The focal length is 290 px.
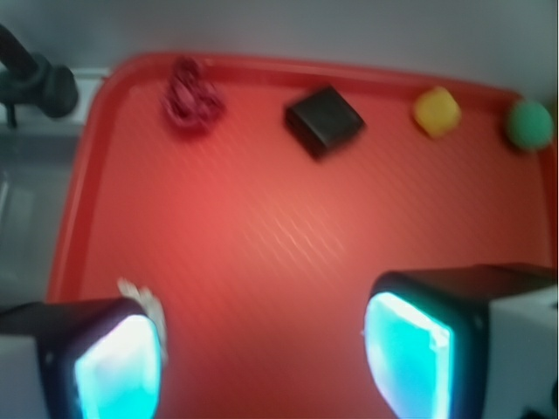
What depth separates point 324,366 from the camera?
204 mm

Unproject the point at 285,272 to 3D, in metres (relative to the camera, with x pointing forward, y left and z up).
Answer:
(0.219, -0.015, -0.045)

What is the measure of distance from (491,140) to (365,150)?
11.8cm

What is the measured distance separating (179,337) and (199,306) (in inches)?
1.03

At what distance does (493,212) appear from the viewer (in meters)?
0.23

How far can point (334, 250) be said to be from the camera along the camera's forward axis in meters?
0.22

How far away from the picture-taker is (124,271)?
0.22 meters

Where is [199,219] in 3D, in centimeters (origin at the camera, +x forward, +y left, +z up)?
(22.8, 5.2, -0.5)

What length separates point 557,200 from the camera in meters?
0.22

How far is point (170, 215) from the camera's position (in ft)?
0.75

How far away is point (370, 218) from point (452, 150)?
0.10m

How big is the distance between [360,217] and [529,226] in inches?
5.93

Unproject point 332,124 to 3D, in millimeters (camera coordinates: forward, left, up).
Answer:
(223, -52, 70)

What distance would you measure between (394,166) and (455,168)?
0.178 ft

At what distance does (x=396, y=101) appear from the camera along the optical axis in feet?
0.81

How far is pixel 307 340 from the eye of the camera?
0.21 m

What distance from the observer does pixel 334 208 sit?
0.23 metres

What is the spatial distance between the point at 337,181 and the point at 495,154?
146 millimetres
